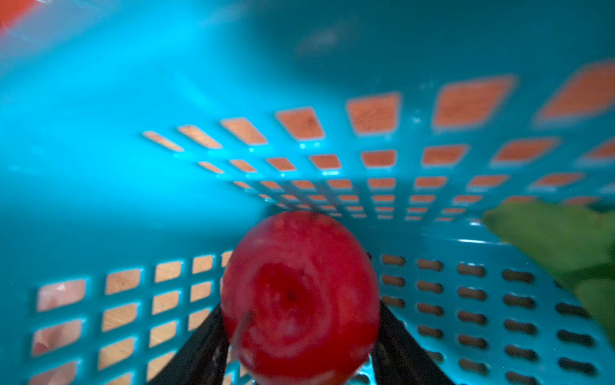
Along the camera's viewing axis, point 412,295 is 9.9 centimetres out.
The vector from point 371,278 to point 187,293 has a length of 7.1 centimetres.
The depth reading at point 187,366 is 6.1 centimetres.
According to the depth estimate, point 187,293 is 8.7 centimetres from the camera.
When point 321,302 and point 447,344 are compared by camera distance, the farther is point 447,344.
